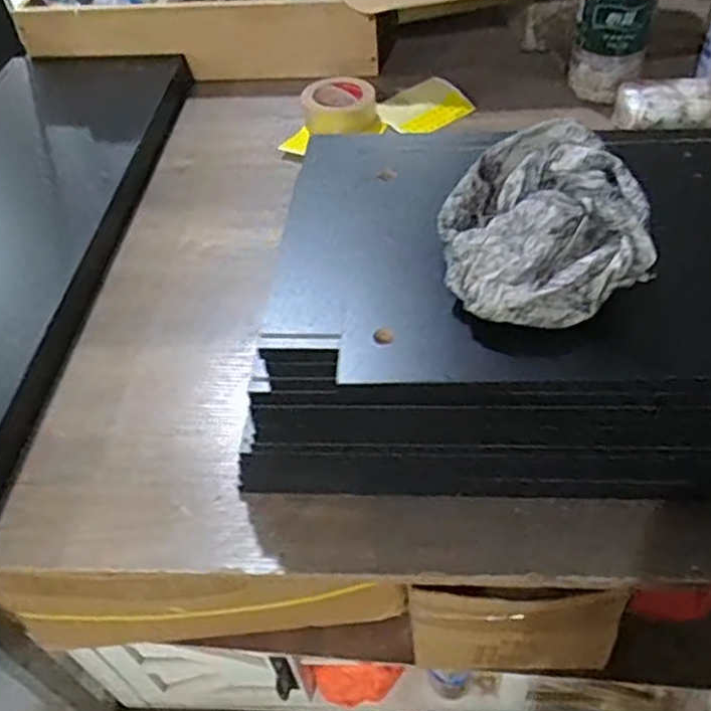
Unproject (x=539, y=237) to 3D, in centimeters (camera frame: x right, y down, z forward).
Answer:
(12.8, -8.2, 48.2)

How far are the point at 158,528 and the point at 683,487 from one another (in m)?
0.452

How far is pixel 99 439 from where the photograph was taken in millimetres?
697

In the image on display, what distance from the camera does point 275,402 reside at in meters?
0.528

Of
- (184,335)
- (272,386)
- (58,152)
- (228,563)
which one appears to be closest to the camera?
(272,386)

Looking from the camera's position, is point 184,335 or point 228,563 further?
point 184,335

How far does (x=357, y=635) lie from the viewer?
1.010 m

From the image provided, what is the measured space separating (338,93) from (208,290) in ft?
1.439

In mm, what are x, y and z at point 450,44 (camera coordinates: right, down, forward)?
(167, -548, 1222)

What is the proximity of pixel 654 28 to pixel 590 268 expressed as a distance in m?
0.797

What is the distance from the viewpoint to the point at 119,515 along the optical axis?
0.636 meters

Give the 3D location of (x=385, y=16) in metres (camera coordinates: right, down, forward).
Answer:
(0.048, -0.542, 1.111)

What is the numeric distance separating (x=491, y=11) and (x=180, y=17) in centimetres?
51.2

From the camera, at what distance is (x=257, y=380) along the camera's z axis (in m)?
0.520

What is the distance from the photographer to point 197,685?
1.236 meters

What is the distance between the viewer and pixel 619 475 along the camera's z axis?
1.895ft

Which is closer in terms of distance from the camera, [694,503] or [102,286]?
[694,503]

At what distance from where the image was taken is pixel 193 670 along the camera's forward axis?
1.205m

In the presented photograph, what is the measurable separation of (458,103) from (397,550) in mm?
759

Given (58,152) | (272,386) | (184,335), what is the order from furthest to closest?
(58,152)
(184,335)
(272,386)

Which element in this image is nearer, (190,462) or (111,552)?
(111,552)

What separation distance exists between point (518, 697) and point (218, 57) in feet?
4.085

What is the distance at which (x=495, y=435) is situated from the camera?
1.777ft
